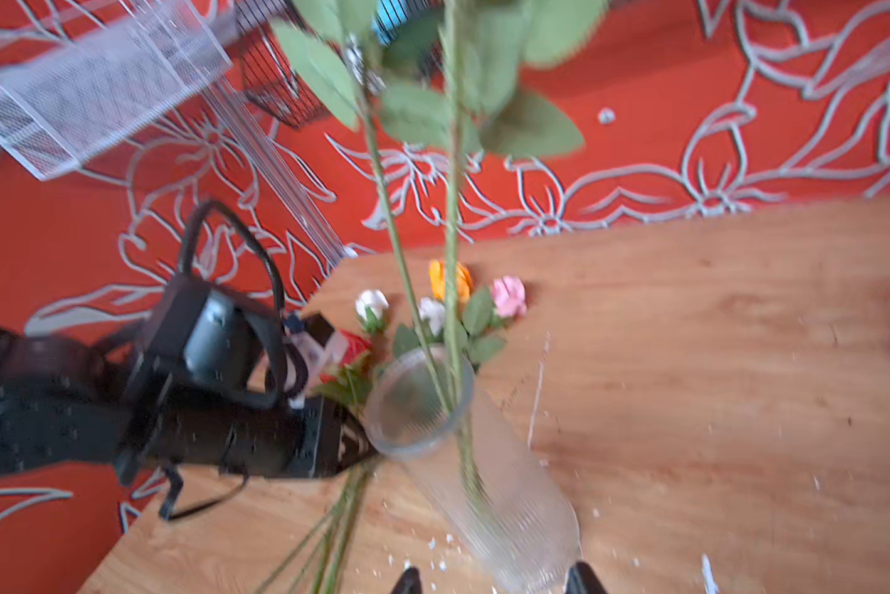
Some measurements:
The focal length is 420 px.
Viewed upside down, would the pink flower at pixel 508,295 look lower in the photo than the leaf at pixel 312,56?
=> no
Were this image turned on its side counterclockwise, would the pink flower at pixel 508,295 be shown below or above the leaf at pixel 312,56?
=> above
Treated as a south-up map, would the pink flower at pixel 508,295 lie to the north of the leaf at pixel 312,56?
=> yes
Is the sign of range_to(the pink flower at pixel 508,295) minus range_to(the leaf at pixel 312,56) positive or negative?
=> positive
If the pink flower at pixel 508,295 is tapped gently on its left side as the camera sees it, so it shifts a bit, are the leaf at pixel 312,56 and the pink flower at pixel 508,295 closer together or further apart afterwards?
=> further apart
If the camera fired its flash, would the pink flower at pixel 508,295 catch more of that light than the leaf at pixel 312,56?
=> no
